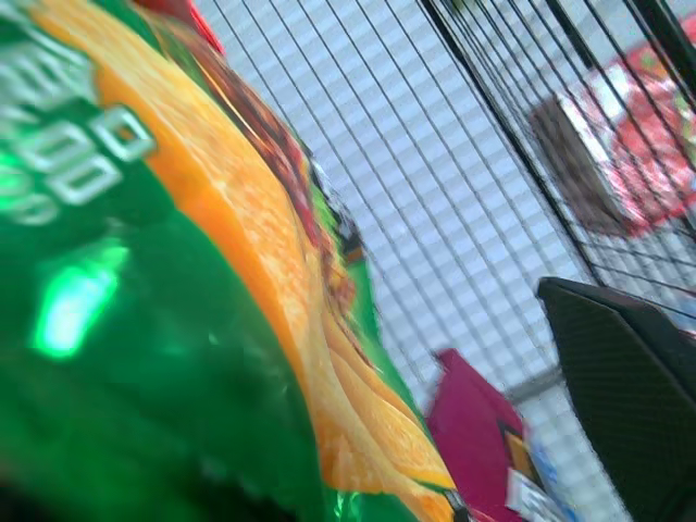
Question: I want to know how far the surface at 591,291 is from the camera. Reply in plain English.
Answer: It's roughly 83 millimetres from the lens.

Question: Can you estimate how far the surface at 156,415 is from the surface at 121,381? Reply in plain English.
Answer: Estimated: 7 millimetres.

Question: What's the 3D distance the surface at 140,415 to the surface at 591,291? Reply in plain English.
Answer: The distance is about 82 millimetres.

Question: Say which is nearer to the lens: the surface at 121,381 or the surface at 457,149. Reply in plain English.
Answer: Should be the surface at 121,381.

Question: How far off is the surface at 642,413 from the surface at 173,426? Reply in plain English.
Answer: It comes to 74 millimetres.

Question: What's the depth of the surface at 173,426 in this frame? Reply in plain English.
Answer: It's about 64 millimetres away.

